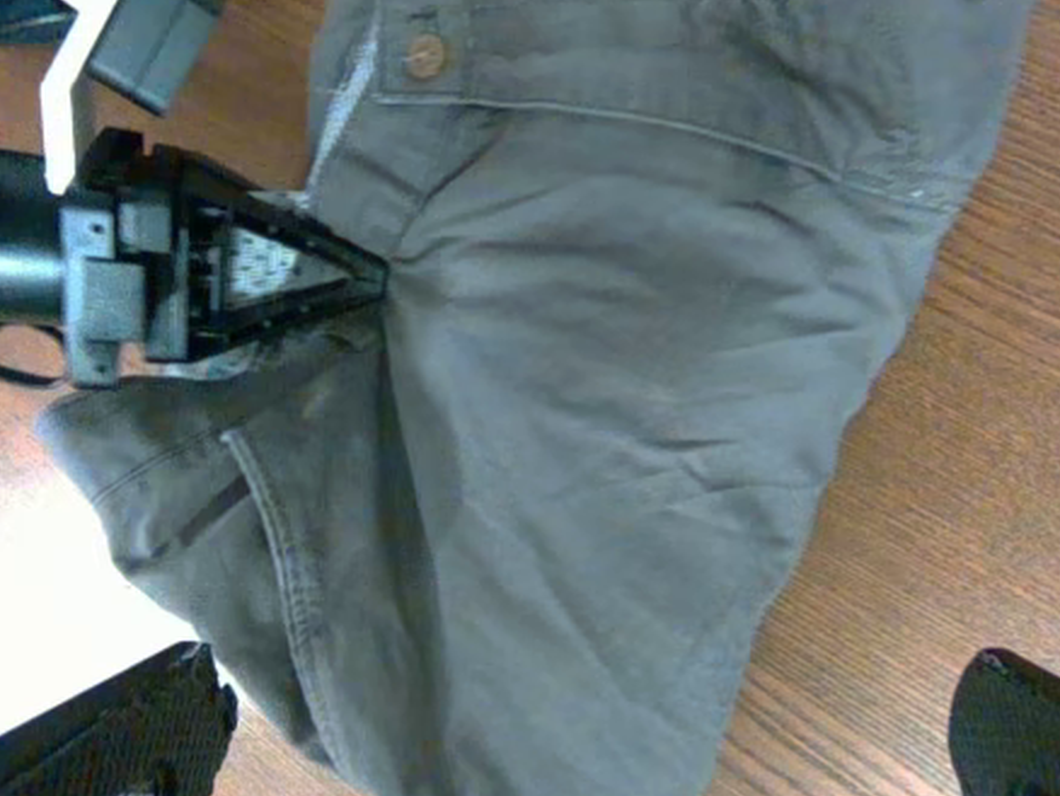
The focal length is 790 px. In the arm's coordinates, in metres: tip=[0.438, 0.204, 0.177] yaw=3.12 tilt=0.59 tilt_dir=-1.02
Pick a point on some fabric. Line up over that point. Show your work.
Fabric: at (463, 518)
Where the gripper would land: (772, 535)
Offset right in the picture ≈ -0.113 m
Offset up in the picture ≈ 0.002 m
Picture right, in the arm's axes = (cos(yaw), sin(yaw)) = (cos(3.12), sin(3.12)) = (-1.000, 0.022)
Picture up, in the arm's axes = (-sin(yaw), cos(yaw)) = (-0.022, -1.000)
Move = offset right × picture right + offset up × picture up = -0.113 × (-1.000, 0.022) + 0.002 × (-0.022, -1.000) = (0.113, -0.004) m
Goal = tip + move = (0.438, 0.204) + (0.113, -0.004) = (0.551, 0.200) m
Length of the move = √(0.113² + (-0.004)²) = 0.113 m
Already lined up (within 0.02 m)? 0.113 ≥ 0.02, so no
